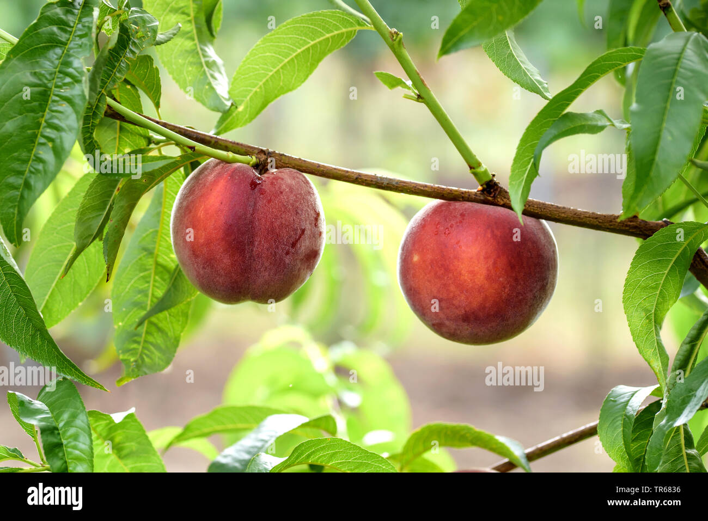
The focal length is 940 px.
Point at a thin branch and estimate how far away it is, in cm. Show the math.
Pixel: (179, 137)
Opposite edges: (105, 100), (252, 165)
Size in the image = √((252 − 105)² + (165 − 100)²) = 161 px
Real size ≈ 6.4 cm
Depth = focal length × real size / size in the image = 940 × 6.4 / 161 = 37.4 cm
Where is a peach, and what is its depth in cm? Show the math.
Pixel: (476, 270)
Opposite edges: (399, 255), (555, 286)
Size in the image = √((555 − 399)² + (286 − 255)²) = 159 px
Real size ≈ 7.1 cm
Depth = focal length × real size / size in the image = 940 × 7.1 / 159 = 42.0 cm
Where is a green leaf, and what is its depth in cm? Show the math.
Pixel: (146, 290)
Opposite edges: (139, 375), (167, 178)
Size in the image = √((167 − 139)² + (375 − 178)²) = 199 px
Real size ≈ 9.4 cm
Depth = focal length × real size / size in the image = 940 × 9.4 / 199 = 44.4 cm
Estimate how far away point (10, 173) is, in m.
0.315
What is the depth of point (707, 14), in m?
0.474
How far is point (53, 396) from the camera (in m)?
0.366
